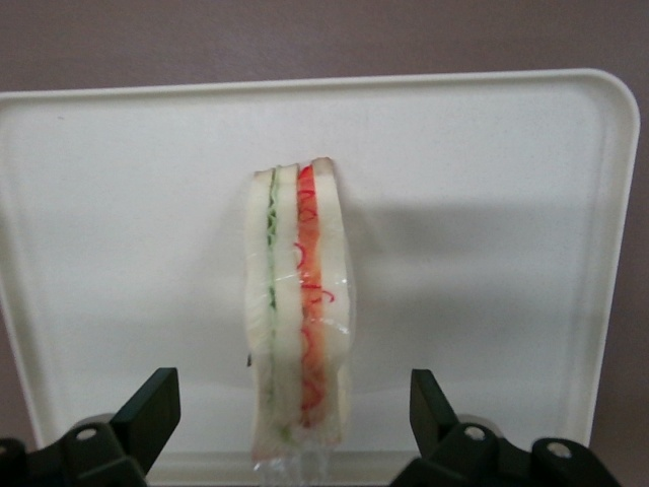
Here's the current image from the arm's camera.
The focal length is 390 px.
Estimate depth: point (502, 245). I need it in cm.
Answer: 24.0 cm
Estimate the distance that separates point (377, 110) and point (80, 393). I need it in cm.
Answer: 27.6 cm
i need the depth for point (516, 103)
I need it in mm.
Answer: 219 mm
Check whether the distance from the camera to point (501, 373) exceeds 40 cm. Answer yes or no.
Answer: no
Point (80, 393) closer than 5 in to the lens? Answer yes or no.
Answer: no
